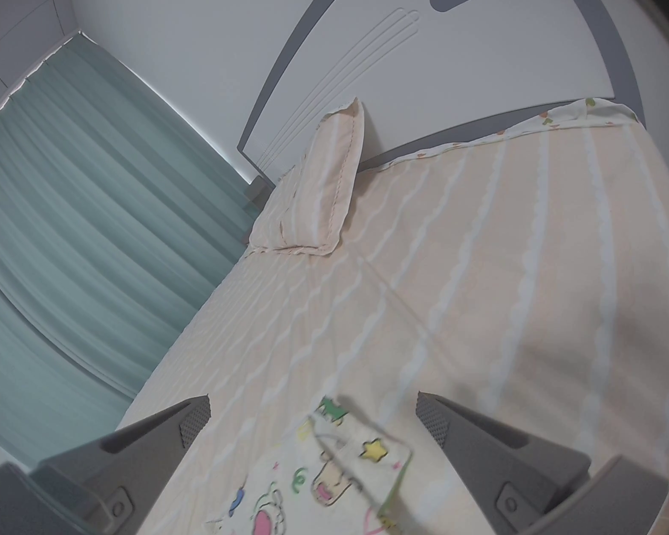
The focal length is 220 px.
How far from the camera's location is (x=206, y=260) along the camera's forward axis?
4.420ft

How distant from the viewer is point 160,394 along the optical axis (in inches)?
23.07

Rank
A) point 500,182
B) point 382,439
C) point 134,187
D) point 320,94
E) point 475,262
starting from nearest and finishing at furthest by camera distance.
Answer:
point 382,439
point 475,262
point 500,182
point 320,94
point 134,187

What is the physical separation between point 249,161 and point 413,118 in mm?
1012

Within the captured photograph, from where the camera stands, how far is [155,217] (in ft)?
3.729

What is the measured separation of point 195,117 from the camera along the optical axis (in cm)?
109.4

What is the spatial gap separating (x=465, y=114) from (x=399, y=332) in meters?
0.487

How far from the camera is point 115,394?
3.044ft

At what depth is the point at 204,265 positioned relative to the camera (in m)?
1.338

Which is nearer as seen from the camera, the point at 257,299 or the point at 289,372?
the point at 289,372

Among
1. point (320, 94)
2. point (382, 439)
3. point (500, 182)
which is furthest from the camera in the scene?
point (320, 94)

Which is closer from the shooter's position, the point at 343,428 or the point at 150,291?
the point at 343,428

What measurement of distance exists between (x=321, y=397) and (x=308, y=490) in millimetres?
107

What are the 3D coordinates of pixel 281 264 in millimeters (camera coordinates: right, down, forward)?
(-146, -10, 600)

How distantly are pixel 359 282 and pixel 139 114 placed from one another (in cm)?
183.3

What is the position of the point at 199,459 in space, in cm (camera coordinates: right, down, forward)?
(-21.8, 31.6, 24.1)

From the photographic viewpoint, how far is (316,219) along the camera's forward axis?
19.73 inches

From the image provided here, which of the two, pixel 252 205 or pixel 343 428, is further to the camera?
pixel 252 205

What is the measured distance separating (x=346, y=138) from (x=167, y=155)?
134.9 centimetres

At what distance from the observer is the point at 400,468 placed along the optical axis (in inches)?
4.84

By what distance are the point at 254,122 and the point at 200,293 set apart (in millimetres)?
1098

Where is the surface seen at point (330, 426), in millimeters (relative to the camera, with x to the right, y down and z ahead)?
(-1, 134, 159)

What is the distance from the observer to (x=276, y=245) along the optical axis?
0.687 metres
